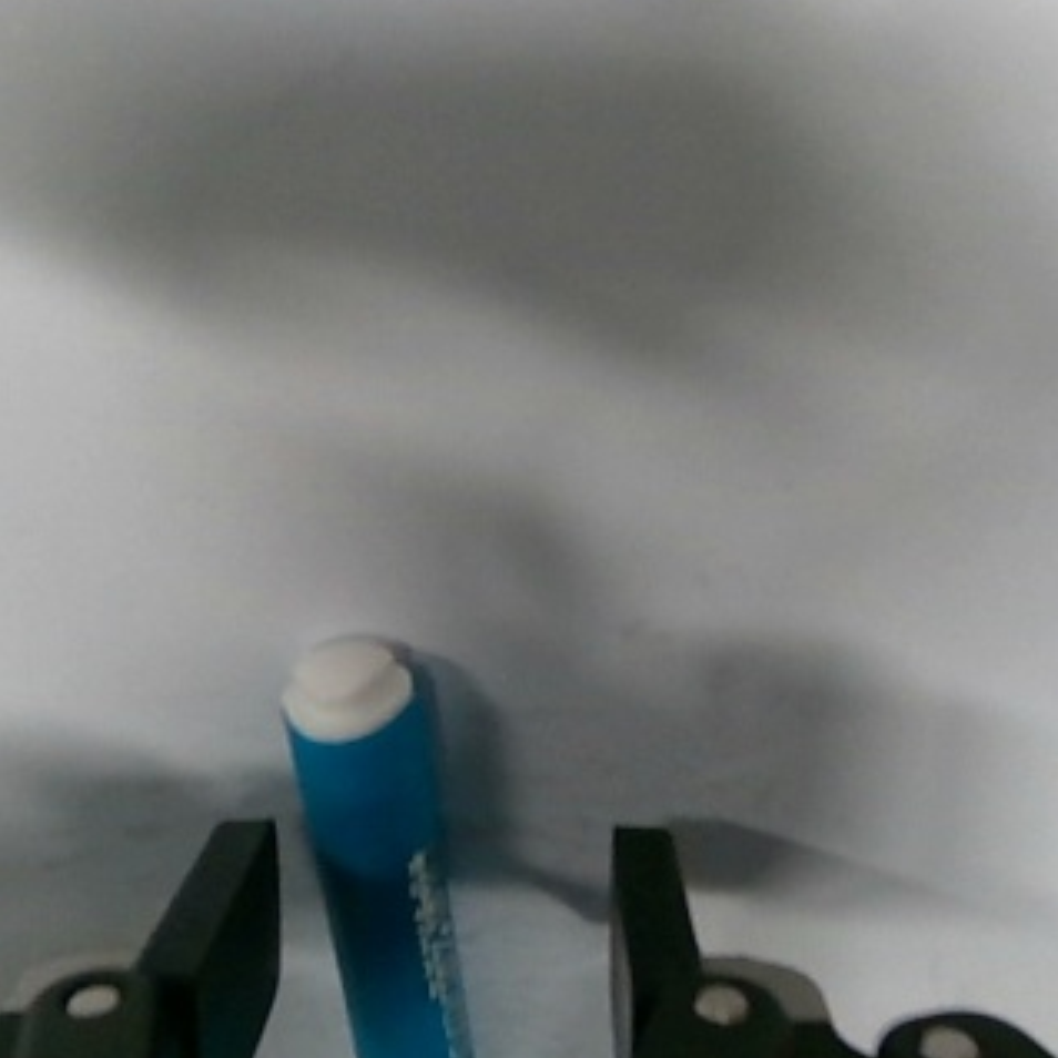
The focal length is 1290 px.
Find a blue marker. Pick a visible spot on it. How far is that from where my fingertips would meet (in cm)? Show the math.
Where the fingertips would meet: pixel (452, 903), depth ~ 16.4 cm
Blue marker: pixel (387, 929), depth ~ 15.2 cm
Ahead = object depth - fingertip depth = 15.2 - 16.4 = -1.2 cm
Right of the fingertips ~ -0.7 cm
Down from the fingertips ~ -0.1 cm
Distance = sqrt(ahead**2 + right**2 + down**2) = sqrt((-1.2)**2 + (-0.7)**2 + (-0.1)**2) = 1.4 cm
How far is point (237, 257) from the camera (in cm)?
14.1
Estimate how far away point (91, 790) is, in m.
0.165
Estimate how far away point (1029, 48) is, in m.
0.132
